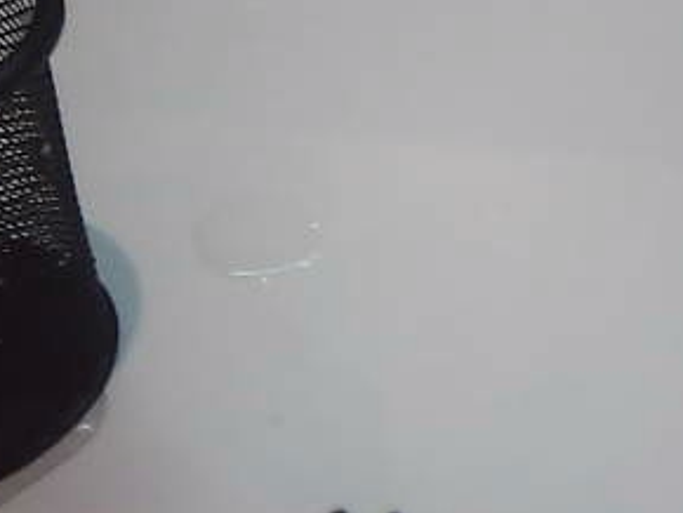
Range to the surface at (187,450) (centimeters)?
roughly 25.9 centimeters
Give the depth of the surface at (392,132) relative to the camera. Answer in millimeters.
roughly 346 millimeters
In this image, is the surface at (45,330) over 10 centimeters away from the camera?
yes
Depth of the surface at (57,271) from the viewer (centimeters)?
roughly 25.4 centimeters
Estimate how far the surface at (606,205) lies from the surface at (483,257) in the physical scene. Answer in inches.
roughly 1.8 inches
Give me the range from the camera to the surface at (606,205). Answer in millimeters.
roughly 316 millimeters
